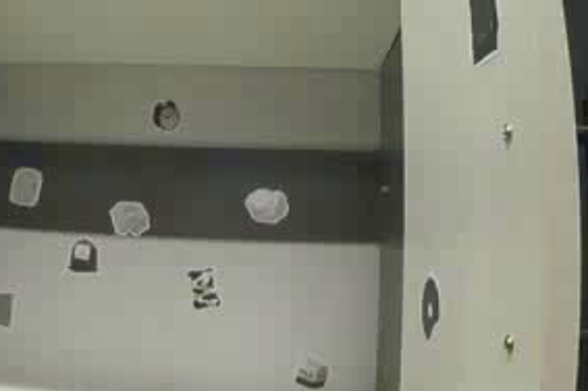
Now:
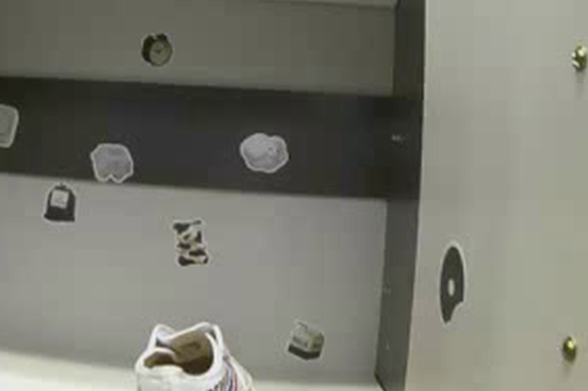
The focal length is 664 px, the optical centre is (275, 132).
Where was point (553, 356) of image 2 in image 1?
[501, 373]
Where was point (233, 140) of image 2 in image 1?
[239, 195]
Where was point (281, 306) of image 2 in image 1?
[288, 342]
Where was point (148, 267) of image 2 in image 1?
[165, 311]
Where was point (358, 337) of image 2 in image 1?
[358, 368]
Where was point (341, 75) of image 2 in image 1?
[334, 134]
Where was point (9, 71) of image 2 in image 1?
[29, 137]
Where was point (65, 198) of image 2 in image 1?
[87, 251]
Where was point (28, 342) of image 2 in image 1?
[56, 380]
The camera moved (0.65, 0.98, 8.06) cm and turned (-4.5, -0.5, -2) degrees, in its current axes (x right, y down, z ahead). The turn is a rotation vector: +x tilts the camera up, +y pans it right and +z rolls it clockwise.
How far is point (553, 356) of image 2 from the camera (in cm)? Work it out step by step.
Same point in image 1: (501, 373)
Lens distortion: too large to triangulate
Estimated depth ≈ 19.5 cm
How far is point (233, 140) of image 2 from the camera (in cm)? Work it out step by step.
Same point in image 1: (239, 195)
Lens distortion: too large to triangulate
Estimated depth ≈ 71.9 cm
